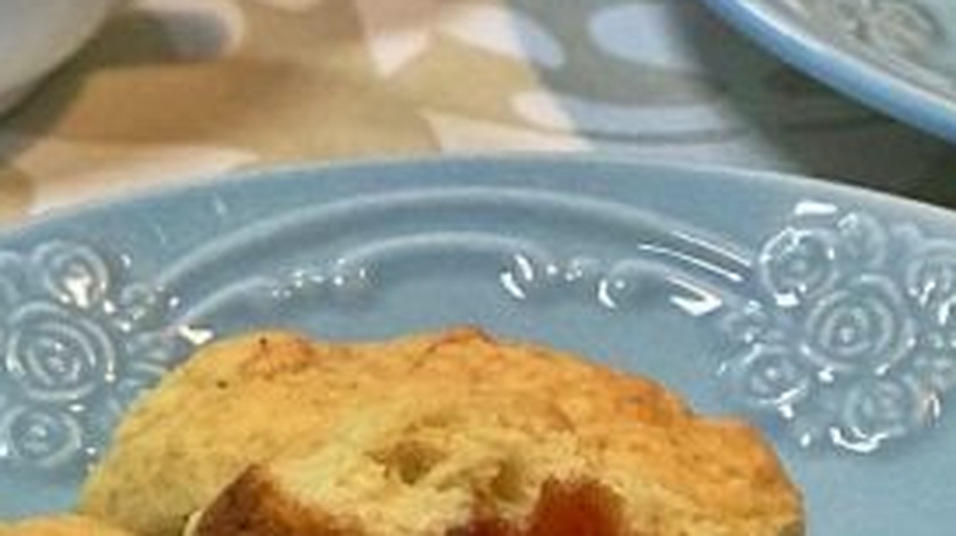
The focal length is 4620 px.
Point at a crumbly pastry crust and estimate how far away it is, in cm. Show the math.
Pixel: (425, 383)
Edge pixels: (131, 411), (782, 467)
Size in the image = √((782 - 131)² + (467 - 411)²) = 653 px
Actual size ≈ 6.4 cm
Distance from the camera = focal length × actual size / size in the image = 4620 × 6.4 / 653 = 45.3 cm
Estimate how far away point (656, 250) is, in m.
0.489
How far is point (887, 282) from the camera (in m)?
0.484
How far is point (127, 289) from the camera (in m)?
0.482
